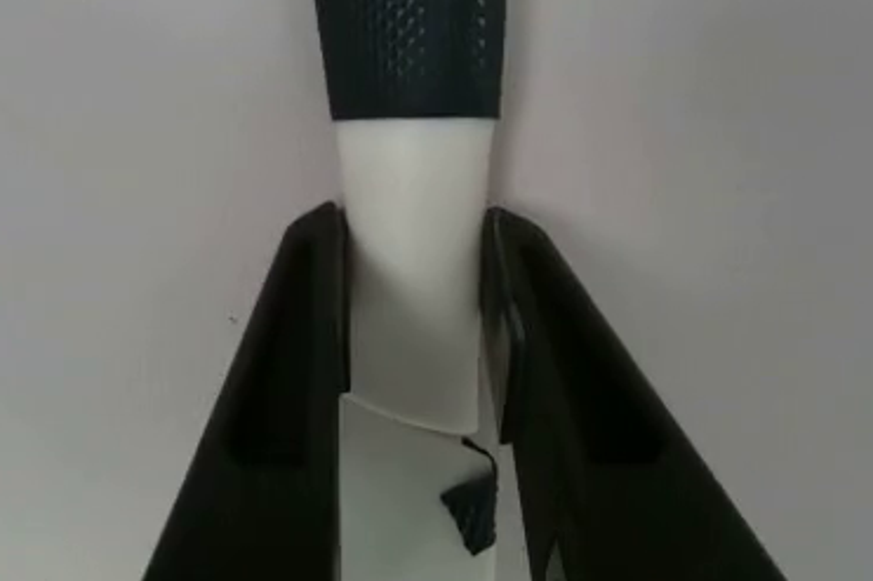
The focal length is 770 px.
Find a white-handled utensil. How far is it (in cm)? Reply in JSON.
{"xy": [408, 67], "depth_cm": 11.1}
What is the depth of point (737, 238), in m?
0.131
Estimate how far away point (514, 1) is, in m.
0.127
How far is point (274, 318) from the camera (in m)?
0.100
